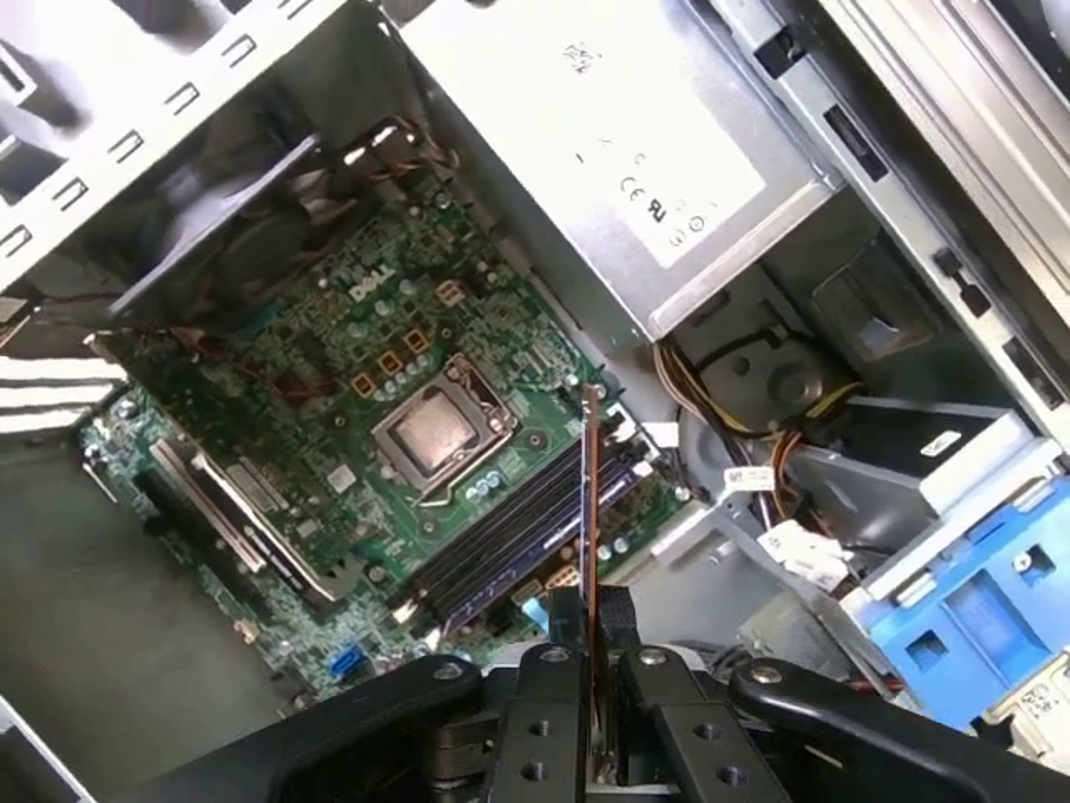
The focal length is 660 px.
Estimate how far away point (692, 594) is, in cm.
38.4
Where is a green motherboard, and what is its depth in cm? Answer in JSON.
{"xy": [380, 409], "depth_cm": 35.9}
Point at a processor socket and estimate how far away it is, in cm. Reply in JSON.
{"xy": [455, 422], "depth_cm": 35.5}
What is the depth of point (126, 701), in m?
0.280
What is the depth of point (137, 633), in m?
0.310
